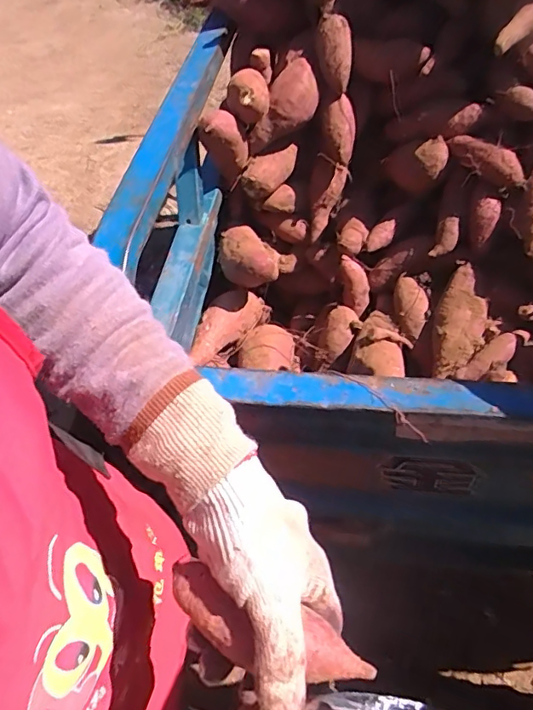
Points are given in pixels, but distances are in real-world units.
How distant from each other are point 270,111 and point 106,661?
0.605 meters

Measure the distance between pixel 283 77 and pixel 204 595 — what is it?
0.602 meters

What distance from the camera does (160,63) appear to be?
98.19 inches

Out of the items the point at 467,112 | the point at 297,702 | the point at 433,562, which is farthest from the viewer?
the point at 433,562

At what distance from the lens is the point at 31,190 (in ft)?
1.014

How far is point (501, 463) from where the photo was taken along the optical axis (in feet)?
1.791

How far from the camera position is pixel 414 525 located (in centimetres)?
71.2

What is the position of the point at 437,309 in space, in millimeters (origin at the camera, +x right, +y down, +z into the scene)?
(216, -58, 648)

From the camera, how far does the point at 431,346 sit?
0.640 meters

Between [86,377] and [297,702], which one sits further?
[86,377]

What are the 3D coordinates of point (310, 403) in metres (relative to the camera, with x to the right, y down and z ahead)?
(0.041, 0.045, 0.489)

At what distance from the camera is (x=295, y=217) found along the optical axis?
2.419 feet

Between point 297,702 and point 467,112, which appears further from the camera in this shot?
point 467,112

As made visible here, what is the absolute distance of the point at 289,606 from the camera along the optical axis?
0.280 metres

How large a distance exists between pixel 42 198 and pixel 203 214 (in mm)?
359

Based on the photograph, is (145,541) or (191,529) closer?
(191,529)

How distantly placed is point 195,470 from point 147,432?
0.038 meters

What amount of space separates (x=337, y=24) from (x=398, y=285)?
0.331 meters

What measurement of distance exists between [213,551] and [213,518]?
0.061 ft

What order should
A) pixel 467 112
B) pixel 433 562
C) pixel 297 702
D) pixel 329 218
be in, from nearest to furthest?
pixel 297 702 → pixel 467 112 → pixel 329 218 → pixel 433 562

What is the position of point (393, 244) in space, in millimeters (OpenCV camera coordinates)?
(180, -156, 724)

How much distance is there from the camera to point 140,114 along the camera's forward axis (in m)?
2.265

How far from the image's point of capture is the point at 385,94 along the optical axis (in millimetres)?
657
